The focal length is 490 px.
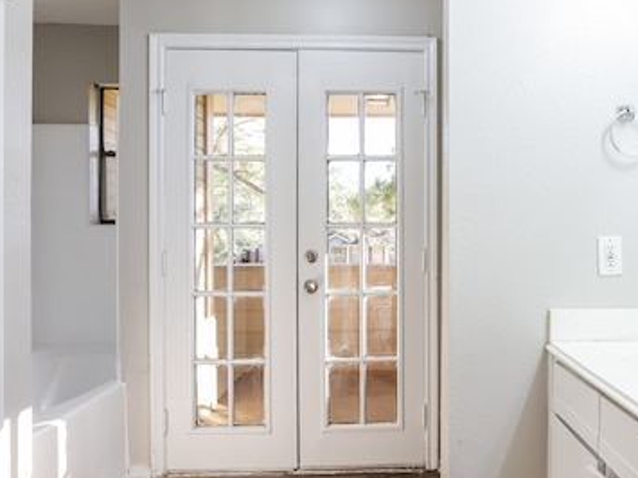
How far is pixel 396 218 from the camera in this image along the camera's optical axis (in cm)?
244

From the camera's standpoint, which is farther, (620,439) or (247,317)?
(247,317)

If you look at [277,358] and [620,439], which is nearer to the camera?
[620,439]

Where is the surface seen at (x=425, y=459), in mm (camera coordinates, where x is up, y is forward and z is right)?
(-1099, 2452, 543)

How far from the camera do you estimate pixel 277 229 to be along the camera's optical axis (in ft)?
8.31

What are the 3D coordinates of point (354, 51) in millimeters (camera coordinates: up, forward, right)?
(939, 2438, 192)

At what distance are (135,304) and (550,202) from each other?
6.60 ft

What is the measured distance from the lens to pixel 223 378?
2.63m

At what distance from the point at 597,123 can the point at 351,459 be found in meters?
1.95

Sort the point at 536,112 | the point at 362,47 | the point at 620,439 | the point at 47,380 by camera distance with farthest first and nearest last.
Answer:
the point at 47,380, the point at 362,47, the point at 536,112, the point at 620,439

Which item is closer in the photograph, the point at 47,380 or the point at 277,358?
the point at 277,358

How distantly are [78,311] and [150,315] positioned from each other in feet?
2.98

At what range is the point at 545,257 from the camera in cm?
148

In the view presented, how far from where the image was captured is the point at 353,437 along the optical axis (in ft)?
8.24

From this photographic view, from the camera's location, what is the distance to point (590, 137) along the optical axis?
4.74ft

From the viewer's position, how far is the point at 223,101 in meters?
2.58

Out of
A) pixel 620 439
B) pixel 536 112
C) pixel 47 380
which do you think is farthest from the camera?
pixel 47 380

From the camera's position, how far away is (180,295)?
2608 millimetres

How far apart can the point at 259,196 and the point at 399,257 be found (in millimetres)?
760

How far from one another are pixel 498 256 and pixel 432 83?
120cm

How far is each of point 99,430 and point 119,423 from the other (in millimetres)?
164

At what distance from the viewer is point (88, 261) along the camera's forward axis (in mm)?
3265

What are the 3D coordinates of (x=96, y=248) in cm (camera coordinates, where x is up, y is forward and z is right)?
(-5, 326, -126)
